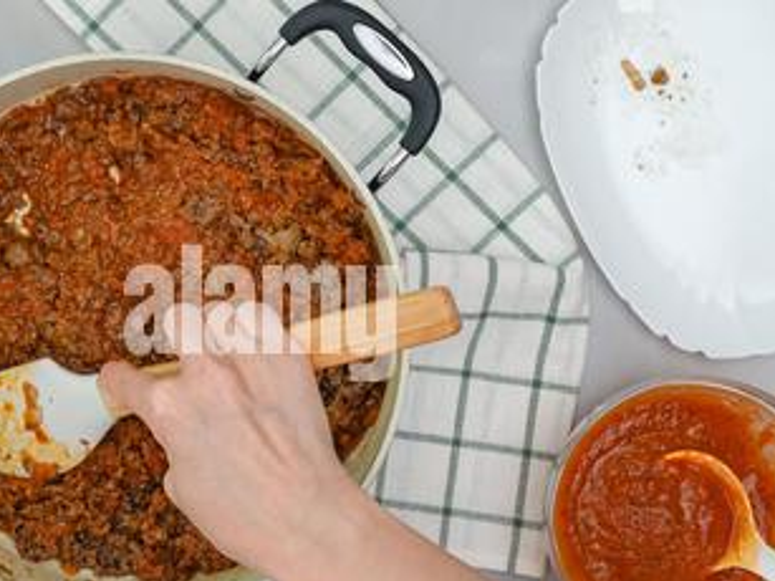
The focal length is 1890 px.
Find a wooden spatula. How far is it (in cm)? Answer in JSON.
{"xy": [82, 415], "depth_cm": 98.6}
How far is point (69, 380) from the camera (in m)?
0.987
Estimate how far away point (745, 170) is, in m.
1.085
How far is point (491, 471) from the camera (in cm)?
108.7
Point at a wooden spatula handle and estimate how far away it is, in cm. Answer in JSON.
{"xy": [369, 329], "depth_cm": 88.7}
